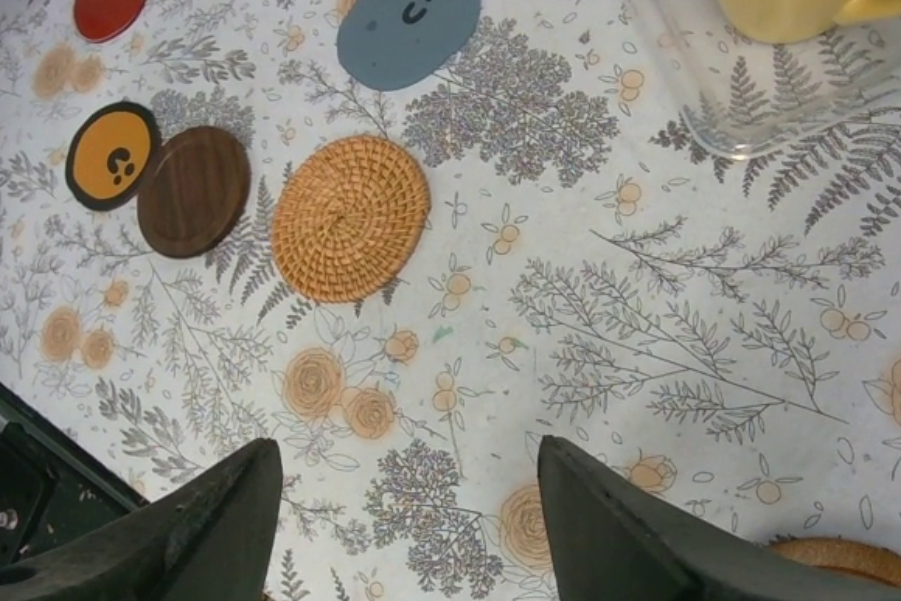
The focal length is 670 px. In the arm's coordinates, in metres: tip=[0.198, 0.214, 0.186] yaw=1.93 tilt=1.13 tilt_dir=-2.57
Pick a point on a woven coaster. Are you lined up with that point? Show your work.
Woven coaster: pixel (353, 207)
Spot straight below the gripper: (576, 484)
Gap right in the picture ≈ -0.115 m
Gap up in the picture ≈ 0.157 m
Picture right, in the arm's axes = (cos(yaw), sin(yaw)) = (cos(1.93), sin(1.93)) = (-0.352, 0.936)
Picture up, in the arm's axes = (-sin(yaw), cos(yaw)) = (-0.936, -0.352)
Move = gap right × picture right + gap up × picture up = -0.115 × (-0.352, 0.936) + 0.157 × (-0.936, -0.352) = (-0.106, -0.163) m
Goal = tip + move = (0.198, 0.214) + (-0.106, -0.163) = (0.092, 0.051) m
Length of the move = √((-0.106)² + (-0.163)²) = 0.194 m
Lined up (within 0.02 m)? 0.194 ≥ 0.02, so no
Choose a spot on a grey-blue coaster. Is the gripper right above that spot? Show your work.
Grey-blue coaster: pixel (407, 28)
Spot straight below the gripper: (576, 484)
Gap right in the picture ≈ -0.082 m
Gap up in the picture ≈ 0.266 m
Picture right, in the arm's axes = (cos(yaw), sin(yaw)) = (cos(1.93), sin(1.93)) = (-0.352, 0.936)
Picture up, in the arm's axes = (-sin(yaw), cos(yaw)) = (-0.936, -0.352)
Move = gap right × picture right + gap up × picture up = -0.082 × (-0.352, 0.936) + 0.266 × (-0.936, -0.352) = (-0.220, -0.170) m
Goal = tip + move = (0.198, 0.214) + (-0.220, -0.170) = (-0.022, 0.044) m
Length of the move = √((-0.220)² + (-0.170)²) = 0.278 m
Lined up (within 0.02 m)? 0.278 ≥ 0.02, so no
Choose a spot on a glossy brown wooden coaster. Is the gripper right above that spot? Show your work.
Glossy brown wooden coaster: pixel (198, 184)
Spot straight below the gripper: (576, 484)
Gap right in the picture ≈ -0.229 m
Gap up in the picture ≈ 0.196 m
Picture right, in the arm's axes = (cos(yaw), sin(yaw)) = (cos(1.93), sin(1.93)) = (-0.352, 0.936)
Picture up, in the arm's axes = (-sin(yaw), cos(yaw)) = (-0.936, -0.352)
Move = gap right × picture right + gap up × picture up = -0.229 × (-0.352, 0.936) + 0.196 × (-0.936, -0.352) = (-0.103, -0.283) m
Goal = tip + move = (0.198, 0.214) + (-0.103, -0.283) = (0.095, -0.069) m
Length of the move = √((-0.103)² + (-0.283)²) = 0.301 m
Lined up (within 0.02 m)? 0.301 ≥ 0.02, so no
